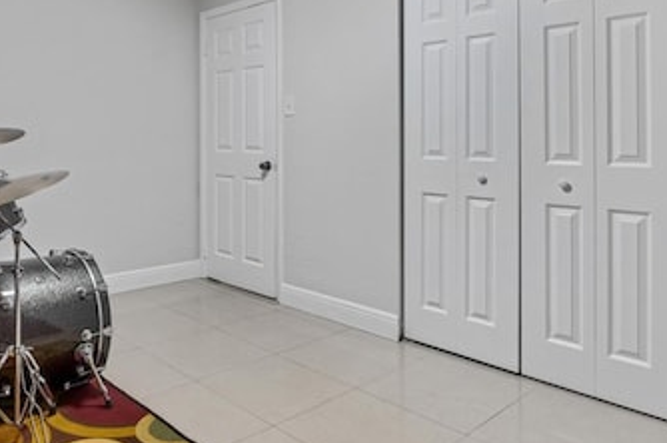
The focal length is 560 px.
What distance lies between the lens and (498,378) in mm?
2972

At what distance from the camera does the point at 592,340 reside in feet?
9.05

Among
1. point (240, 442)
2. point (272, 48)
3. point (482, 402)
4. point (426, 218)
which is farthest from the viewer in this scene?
point (272, 48)

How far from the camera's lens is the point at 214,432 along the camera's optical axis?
7.49 feet

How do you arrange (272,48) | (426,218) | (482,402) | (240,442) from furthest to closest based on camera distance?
(272,48) → (426,218) → (482,402) → (240,442)

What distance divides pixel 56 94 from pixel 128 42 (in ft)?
2.25

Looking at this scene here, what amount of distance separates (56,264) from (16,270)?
319 millimetres

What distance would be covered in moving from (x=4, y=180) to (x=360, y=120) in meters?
2.06

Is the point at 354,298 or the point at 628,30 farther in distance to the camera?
the point at 354,298

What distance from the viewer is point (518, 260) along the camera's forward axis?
293 centimetres

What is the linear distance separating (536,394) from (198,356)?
1.59 metres

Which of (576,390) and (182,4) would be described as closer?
(576,390)

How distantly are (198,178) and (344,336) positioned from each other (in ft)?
5.97

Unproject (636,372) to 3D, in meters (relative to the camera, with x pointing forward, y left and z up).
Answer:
(2.66, -1.19, -0.58)

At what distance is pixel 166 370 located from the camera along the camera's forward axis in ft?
9.21

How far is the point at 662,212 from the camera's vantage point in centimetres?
252

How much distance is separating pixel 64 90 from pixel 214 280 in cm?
186

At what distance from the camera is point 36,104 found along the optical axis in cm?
338

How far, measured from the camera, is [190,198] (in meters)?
4.40

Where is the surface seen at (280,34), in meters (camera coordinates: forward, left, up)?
(3.71, 0.37, 1.27)

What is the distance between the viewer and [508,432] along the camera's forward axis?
248 cm

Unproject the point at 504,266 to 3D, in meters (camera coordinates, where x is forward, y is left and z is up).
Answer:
(2.98, -0.79, -0.19)

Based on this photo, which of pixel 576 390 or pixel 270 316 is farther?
pixel 270 316
